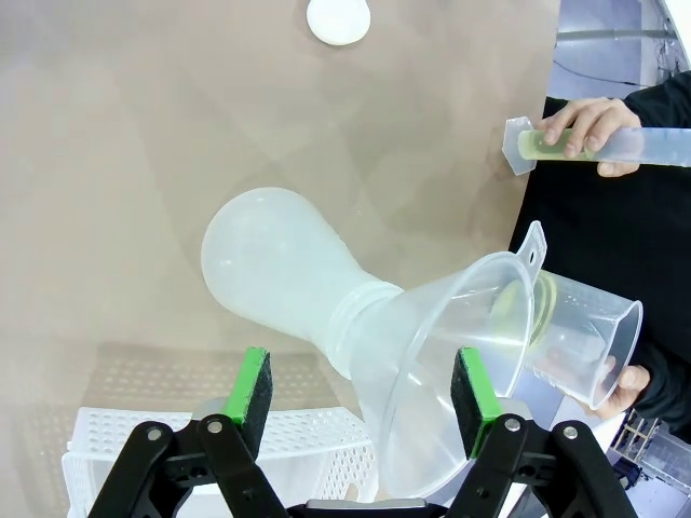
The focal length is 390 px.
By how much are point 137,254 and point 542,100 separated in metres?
0.492

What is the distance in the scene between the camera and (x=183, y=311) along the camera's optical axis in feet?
0.944

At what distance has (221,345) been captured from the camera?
312 mm

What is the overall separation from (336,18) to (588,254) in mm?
408

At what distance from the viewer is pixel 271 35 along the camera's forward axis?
0.859 feet

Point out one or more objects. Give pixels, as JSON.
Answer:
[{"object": "funnel", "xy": [433, 357]}]

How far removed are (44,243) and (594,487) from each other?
319mm

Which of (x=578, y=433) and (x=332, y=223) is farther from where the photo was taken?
(x=332, y=223)

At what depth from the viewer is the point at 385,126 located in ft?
1.096

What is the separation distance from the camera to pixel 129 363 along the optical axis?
0.896 feet

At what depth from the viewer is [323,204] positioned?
32.5cm

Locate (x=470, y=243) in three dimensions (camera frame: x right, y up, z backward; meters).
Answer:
(0.139, 0.025, -0.428)

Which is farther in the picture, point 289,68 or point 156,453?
point 289,68

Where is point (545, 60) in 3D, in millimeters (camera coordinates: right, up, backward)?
(264, 273, -423)

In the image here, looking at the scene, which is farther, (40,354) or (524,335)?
(40,354)

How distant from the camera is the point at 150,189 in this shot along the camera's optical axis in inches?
9.92

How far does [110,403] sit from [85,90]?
246 mm

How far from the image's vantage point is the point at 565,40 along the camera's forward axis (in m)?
1.680
